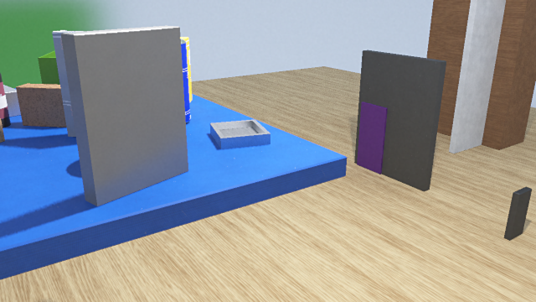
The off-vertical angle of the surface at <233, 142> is 1 degree.
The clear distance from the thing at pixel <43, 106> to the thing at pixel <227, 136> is 22.7 centimeters.
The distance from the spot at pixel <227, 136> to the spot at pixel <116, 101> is 23.1 centimeters.
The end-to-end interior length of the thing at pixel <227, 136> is 6.6 centimeters.
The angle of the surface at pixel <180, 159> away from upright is 0 degrees.
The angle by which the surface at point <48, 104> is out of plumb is 0 degrees.
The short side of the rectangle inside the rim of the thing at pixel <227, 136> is 6.0 centimeters.
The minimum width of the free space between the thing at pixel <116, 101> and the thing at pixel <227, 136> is 8.3 centimeters.
